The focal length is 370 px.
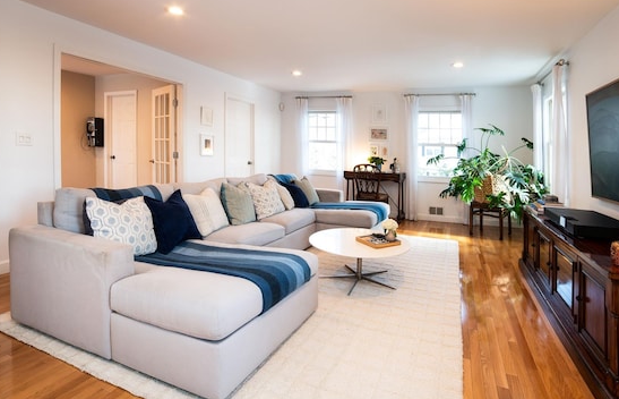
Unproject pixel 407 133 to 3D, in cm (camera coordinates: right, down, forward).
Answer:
(178, -121, 688)

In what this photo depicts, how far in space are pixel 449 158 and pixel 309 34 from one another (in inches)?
158

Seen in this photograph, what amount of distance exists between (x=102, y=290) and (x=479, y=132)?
20.9ft

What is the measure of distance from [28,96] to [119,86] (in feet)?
9.79

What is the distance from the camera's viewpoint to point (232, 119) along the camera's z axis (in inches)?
243

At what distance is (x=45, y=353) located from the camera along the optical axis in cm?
198

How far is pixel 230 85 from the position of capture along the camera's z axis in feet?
19.5

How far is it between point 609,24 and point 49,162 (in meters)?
5.13

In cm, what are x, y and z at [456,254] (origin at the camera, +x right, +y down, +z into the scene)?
(171, 64, 444)

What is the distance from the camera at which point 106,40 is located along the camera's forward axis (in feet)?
12.6

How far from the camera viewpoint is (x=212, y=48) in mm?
4397

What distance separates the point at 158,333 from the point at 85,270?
56 cm

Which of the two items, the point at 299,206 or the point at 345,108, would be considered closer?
the point at 299,206

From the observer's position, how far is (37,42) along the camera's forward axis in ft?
10.7

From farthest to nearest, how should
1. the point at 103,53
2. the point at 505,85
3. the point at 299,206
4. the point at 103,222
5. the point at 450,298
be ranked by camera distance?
1. the point at 505,85
2. the point at 299,206
3. the point at 103,53
4. the point at 450,298
5. the point at 103,222

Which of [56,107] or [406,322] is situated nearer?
[406,322]

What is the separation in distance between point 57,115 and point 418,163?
5597 mm

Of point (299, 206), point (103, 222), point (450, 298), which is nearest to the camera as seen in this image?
point (103, 222)

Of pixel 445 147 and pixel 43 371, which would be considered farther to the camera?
pixel 445 147

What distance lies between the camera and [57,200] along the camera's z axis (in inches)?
91.9

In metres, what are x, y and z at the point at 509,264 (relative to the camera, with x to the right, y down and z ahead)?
(2.13, 0.69, 4.09)

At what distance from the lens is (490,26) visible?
11.9ft

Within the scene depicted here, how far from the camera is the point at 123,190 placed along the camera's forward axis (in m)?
2.72
